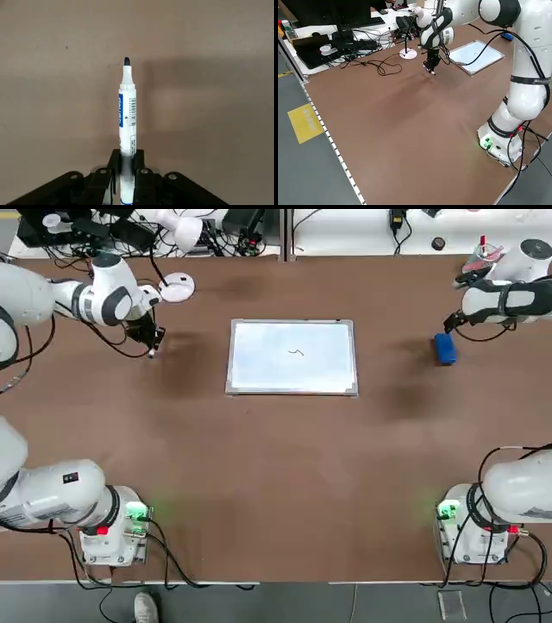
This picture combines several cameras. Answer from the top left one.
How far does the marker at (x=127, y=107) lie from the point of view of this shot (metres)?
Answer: 0.132 metres
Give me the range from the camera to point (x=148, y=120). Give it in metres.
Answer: 0.186 metres
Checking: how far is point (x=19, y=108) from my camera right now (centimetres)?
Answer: 18.9 centimetres
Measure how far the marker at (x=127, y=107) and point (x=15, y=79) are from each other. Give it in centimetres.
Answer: 13.9 centimetres
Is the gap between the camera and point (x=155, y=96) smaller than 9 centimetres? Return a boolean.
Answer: false
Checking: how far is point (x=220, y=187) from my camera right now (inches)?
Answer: 7.9 inches
